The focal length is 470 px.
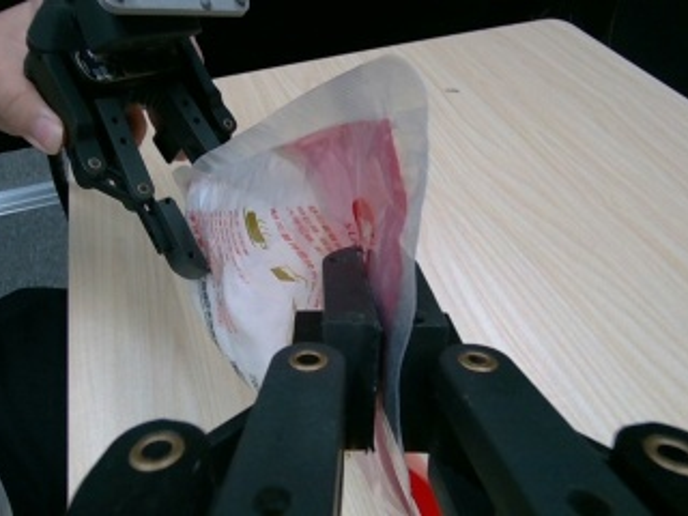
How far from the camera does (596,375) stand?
28.9 cm

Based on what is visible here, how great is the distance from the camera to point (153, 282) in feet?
1.071

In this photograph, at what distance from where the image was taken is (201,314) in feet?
1.015

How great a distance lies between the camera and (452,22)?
1.413 metres

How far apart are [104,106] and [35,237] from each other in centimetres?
115.2

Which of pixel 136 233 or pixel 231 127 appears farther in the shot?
pixel 136 233

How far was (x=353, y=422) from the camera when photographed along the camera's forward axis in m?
0.081

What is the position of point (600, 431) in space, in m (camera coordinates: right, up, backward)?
(0.145, -0.098, -0.268)

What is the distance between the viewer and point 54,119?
0.655 feet

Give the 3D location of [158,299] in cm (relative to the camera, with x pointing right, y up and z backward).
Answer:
(-12.9, -2.9, -31.8)

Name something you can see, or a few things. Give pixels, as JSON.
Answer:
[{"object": "bag", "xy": [302, 216]}]

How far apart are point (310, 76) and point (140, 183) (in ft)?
1.137

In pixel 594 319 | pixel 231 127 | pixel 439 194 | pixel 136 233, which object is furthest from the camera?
pixel 439 194

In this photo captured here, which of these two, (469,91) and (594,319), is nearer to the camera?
(594,319)

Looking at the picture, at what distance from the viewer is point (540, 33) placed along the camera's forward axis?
57.2 centimetres

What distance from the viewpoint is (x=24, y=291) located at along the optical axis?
1.428ft

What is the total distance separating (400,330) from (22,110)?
208 millimetres

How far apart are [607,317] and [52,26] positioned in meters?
0.350
